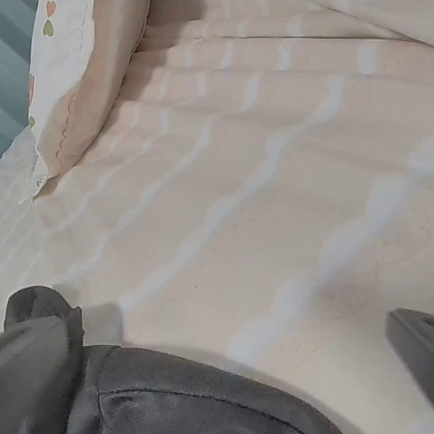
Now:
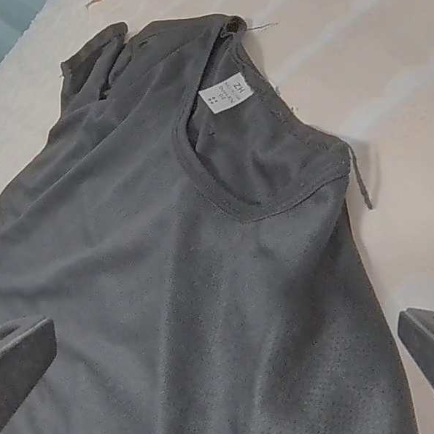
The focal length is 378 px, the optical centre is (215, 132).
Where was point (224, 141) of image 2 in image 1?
out of view
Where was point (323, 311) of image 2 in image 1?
out of view
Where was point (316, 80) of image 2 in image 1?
out of view
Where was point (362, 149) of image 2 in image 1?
out of view
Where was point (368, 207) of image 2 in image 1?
out of view
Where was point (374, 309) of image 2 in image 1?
out of view
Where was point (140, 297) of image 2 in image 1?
out of view
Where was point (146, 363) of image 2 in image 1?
out of view
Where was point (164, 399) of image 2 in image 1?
out of view
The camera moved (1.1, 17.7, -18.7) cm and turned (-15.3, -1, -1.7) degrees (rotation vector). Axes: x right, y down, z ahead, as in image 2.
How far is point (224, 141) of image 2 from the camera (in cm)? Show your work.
Same point in image 1: out of view, so can't triangulate
Depth by eye ≈ 23.1 cm
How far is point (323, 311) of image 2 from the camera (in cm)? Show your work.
Same point in image 1: out of view, so can't triangulate
Depth by eye ≈ 13.2 cm
